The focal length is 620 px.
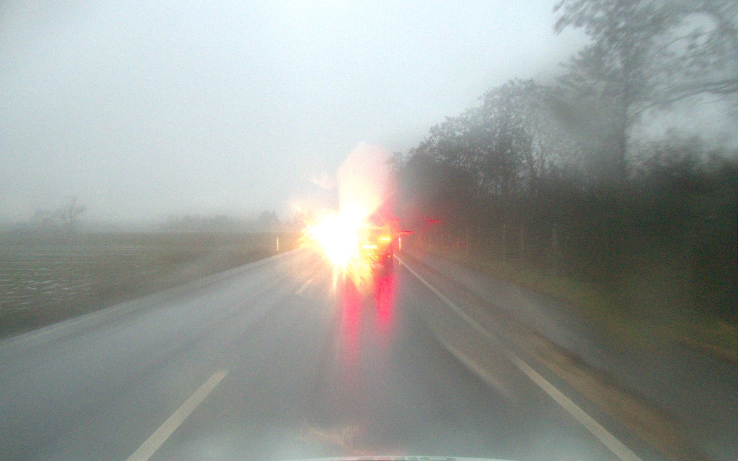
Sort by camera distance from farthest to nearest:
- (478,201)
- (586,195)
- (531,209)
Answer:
(478,201), (531,209), (586,195)

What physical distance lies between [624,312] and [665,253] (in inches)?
154

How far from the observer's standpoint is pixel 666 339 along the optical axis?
10.4m

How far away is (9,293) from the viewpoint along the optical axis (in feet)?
82.9

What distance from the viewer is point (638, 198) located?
1869 cm

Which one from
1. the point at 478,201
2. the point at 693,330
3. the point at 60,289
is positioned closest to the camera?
the point at 693,330

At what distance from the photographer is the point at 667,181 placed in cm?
1857

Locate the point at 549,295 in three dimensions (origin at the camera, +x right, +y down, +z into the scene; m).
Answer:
(4.83, 1.82, 17.21)

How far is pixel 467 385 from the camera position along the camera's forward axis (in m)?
6.19

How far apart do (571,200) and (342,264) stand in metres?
8.97

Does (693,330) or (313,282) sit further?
(313,282)

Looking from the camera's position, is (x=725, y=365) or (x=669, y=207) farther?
(x=669, y=207)

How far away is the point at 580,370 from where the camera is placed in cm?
755

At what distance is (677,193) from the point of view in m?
18.2

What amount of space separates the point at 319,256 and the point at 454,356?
14436 mm

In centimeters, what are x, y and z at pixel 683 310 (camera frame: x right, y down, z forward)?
(676, 175, 1359)

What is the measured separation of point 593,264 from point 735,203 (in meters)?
5.50

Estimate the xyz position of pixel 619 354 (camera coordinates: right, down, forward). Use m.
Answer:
(3.52, 1.75, 8.93)

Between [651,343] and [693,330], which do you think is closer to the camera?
[651,343]

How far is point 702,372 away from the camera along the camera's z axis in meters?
7.79

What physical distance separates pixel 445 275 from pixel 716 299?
9971mm

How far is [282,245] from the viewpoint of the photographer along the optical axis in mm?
43708

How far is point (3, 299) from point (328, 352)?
21.1 metres
